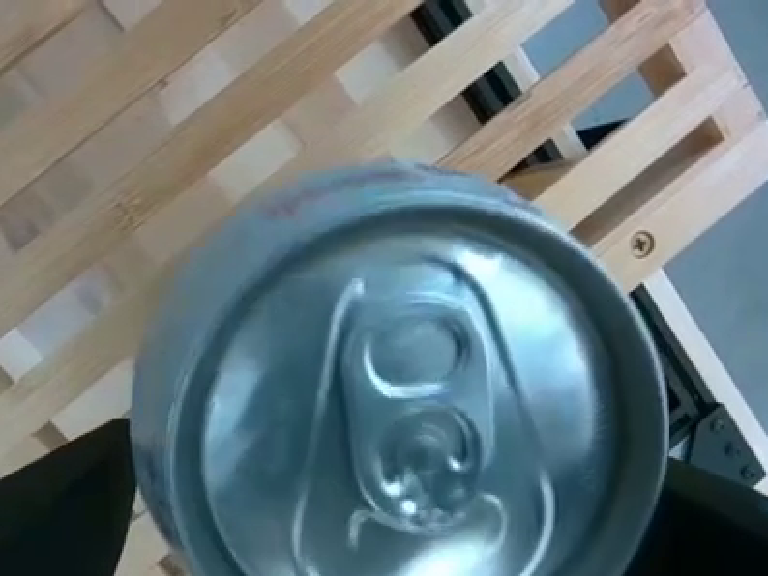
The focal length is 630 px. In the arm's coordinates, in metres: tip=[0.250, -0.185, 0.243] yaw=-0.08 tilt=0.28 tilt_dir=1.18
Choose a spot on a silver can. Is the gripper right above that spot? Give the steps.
Silver can: at (399, 414)
Going straight down, the gripper lands at: (355, 451)
Gap right in the image ≈ -0.001 m
Gap up in the image ≈ 0.013 m
Image right, in the arm's axes = (cos(yaw), sin(yaw)) = (cos(-0.08), sin(-0.08)) = (0.997, -0.080)
Image up, in the arm's axes = (-sin(yaw), cos(yaw)) = (0.080, 0.997)
Move = gap right * image right + gap up * image up = -0.001 * (0.997, -0.080) + 0.013 * (0.080, 0.997) = (0.000, 0.013) m
New position = tip + move = (0.250, -0.185) + (0.000, 0.013) = (0.250, -0.172) m
Distance to move = sqrt(0.000^2 + 0.013^2) = 0.013 m
Lined up (within 0.02 m)? 0.013 < 0.02, so yes
